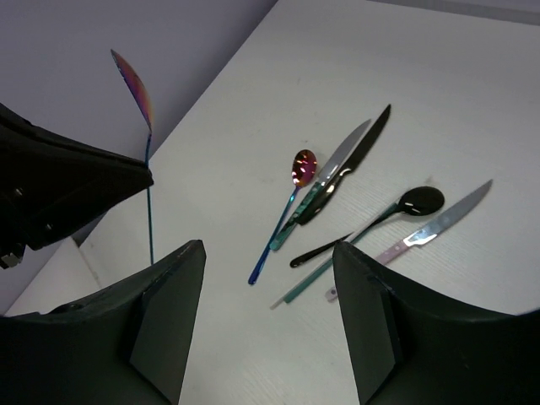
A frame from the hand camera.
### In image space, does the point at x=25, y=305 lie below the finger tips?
yes

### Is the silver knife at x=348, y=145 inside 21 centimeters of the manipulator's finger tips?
no

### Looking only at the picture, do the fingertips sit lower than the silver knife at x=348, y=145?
yes

